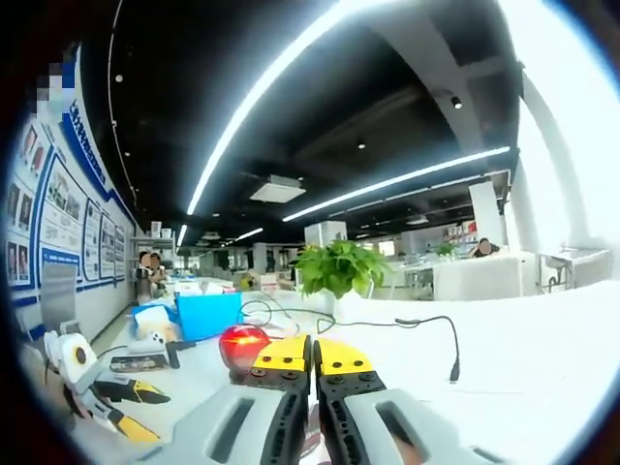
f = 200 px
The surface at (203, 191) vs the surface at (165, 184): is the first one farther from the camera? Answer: Yes
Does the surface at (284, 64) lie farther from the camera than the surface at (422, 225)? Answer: No
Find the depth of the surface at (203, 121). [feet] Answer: 6.7 feet
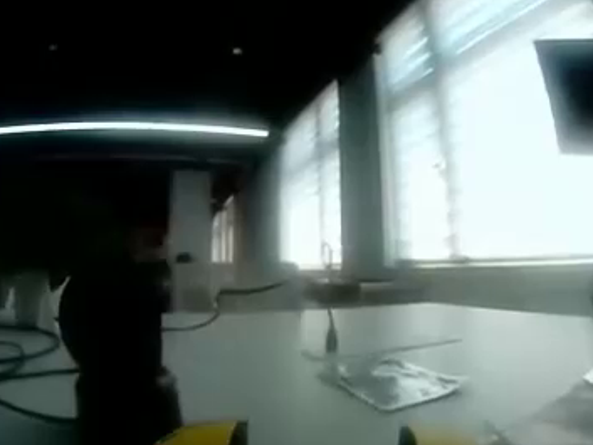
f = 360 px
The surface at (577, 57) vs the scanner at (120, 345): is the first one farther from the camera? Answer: Yes
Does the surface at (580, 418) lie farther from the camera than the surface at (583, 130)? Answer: No
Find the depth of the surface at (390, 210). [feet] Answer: 9.0 feet
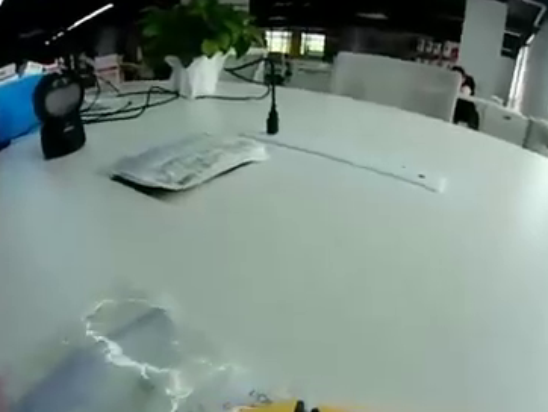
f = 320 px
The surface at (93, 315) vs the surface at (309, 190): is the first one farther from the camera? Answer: No
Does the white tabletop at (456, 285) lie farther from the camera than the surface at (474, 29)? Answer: No
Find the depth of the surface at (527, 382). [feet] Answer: 0.4 feet
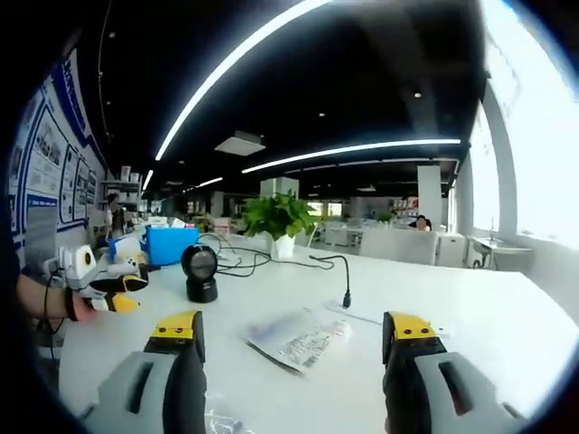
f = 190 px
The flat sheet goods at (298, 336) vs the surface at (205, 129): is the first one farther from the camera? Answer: No
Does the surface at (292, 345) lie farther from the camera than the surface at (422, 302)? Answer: No
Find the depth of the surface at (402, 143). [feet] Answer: 10.9 feet
